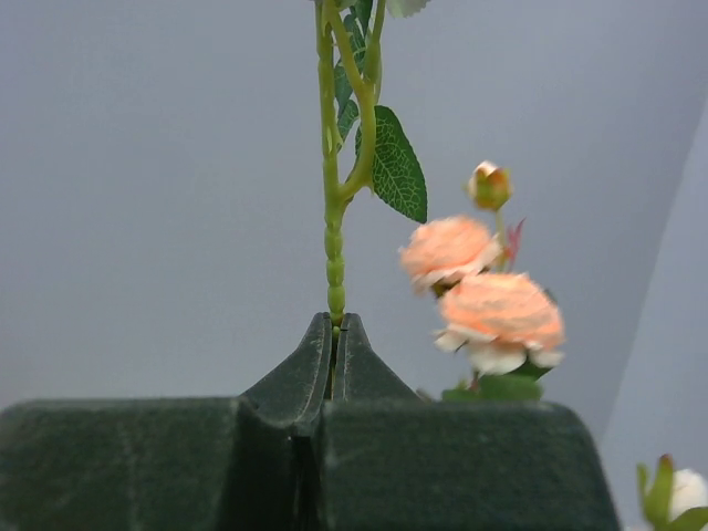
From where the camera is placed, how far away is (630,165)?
1.660 feet

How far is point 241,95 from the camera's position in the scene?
19.48 inches

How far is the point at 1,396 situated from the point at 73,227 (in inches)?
11.61

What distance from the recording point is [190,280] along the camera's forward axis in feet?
1.849

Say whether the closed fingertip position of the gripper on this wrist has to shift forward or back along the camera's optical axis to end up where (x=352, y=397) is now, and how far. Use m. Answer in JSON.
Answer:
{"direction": "back", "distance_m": 0.069}

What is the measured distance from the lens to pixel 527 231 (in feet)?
1.756

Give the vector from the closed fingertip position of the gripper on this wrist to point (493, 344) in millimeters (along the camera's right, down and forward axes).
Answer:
(83, 23, 94)

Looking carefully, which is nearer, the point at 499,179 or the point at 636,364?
the point at 499,179

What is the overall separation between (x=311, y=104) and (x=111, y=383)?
475mm

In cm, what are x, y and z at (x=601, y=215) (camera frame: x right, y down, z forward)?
(29.8, -6.4, 52.5)

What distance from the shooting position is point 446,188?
0.520m

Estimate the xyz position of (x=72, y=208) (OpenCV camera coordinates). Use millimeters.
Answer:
(-353, -74, 533)

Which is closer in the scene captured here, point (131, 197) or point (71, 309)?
point (131, 197)

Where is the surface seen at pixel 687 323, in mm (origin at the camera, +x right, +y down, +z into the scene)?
(376, 63, 487)

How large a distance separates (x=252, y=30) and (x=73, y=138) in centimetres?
24.8

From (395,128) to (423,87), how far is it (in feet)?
1.315

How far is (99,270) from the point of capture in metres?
0.559

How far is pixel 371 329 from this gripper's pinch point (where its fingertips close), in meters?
0.440

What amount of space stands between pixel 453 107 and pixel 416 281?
28.3 centimetres

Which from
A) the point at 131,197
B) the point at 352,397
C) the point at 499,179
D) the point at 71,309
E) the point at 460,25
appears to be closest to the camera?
the point at 352,397

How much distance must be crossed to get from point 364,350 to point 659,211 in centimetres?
55.8

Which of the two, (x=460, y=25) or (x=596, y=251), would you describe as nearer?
(x=460, y=25)

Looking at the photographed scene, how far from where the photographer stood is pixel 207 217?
0.539m

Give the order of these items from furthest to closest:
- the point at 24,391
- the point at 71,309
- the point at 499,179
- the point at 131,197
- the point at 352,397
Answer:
the point at 24,391 > the point at 71,309 > the point at 131,197 > the point at 499,179 > the point at 352,397

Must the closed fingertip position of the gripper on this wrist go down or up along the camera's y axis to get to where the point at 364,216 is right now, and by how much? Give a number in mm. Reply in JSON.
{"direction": "up", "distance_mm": 83}

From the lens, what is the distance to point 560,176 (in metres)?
0.514

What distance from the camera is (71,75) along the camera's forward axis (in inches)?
19.14
